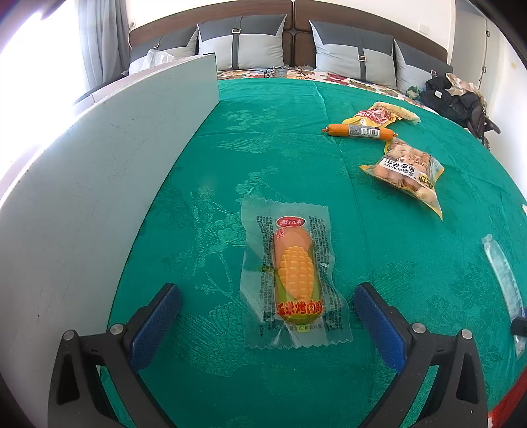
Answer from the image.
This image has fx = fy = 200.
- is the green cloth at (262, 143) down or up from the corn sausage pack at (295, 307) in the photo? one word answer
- up
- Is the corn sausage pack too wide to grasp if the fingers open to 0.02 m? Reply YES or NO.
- YES
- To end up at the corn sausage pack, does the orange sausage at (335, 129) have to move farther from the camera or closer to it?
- closer
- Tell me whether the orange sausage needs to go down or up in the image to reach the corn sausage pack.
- down
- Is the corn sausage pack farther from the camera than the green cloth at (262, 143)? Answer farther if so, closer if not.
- closer
